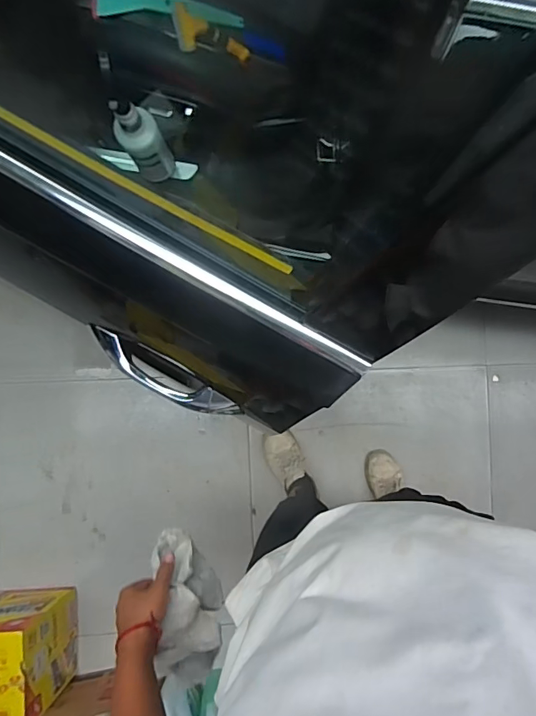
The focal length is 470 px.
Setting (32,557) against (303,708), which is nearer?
(303,708)

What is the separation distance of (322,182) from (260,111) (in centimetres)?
35.1

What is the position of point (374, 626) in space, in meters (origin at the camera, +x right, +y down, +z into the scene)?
(0.066, 0.168, 0.265)

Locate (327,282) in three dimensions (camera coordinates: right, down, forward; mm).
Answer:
(111, -129, 851)

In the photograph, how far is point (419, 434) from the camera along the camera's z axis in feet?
4.75

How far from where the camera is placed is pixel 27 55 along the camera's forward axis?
1.07 metres

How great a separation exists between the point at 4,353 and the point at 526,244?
1484 millimetres

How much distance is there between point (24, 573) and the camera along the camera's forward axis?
1.45 m

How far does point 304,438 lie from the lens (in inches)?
57.09

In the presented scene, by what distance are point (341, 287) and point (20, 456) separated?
3.931 ft

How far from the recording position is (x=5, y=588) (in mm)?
1434

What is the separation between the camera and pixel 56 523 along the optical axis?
148.2cm

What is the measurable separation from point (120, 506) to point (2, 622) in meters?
0.41

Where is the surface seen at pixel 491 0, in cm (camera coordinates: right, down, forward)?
(24.1, -37.4, 52.7)

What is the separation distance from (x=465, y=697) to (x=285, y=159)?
1.17 m

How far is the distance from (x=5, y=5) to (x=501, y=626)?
1251mm

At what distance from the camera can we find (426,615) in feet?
0.85

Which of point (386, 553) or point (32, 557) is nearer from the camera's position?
point (386, 553)

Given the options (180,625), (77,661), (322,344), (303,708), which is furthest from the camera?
(77,661)

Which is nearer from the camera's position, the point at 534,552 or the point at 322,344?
the point at 534,552

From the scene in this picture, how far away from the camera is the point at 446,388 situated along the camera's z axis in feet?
4.79

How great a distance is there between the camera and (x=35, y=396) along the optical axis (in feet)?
5.01

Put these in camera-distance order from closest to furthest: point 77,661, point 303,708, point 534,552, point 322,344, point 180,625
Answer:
point 303,708
point 534,552
point 322,344
point 180,625
point 77,661
